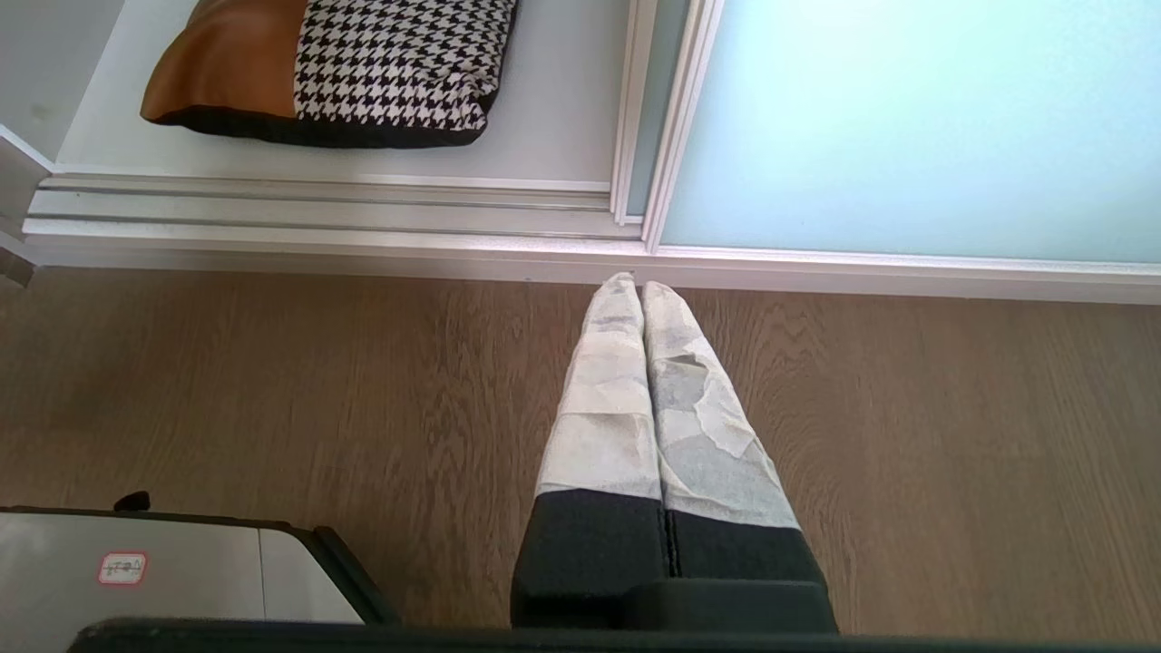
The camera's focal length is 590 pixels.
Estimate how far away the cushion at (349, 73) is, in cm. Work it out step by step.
Physical size ≈ 40.0 cm
Edges: (153, 73), (500, 73)
Size in pixels = 500 - 153 = 347 px
Depth = focal length * physical size / size in pixels = 590 * 40.0 / 347 = 68.0 cm
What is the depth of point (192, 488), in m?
0.687
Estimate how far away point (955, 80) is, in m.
0.465
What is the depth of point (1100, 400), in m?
0.768
